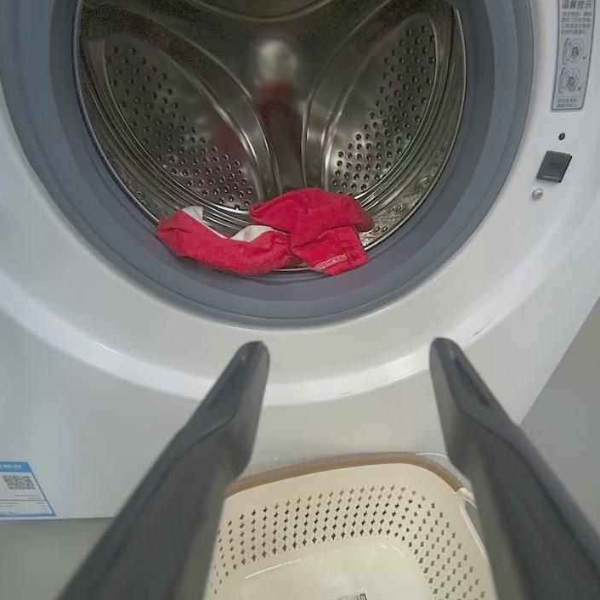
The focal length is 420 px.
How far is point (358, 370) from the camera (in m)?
0.410
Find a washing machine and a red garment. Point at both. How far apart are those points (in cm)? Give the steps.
Washing machine: at (31, 116), depth ≈ 24.5 cm
Red garment: at (319, 216), depth ≈ 39.3 cm
Difference across the image ≈ 16.7 cm
Depth difference = 39.3 - 24.5 = 14.8 cm
Total distance = √(difference across the image² + depth difference²) = √(16.7² + 14.8²) = 22.3 cm
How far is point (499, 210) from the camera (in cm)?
33.6
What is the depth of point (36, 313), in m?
0.312
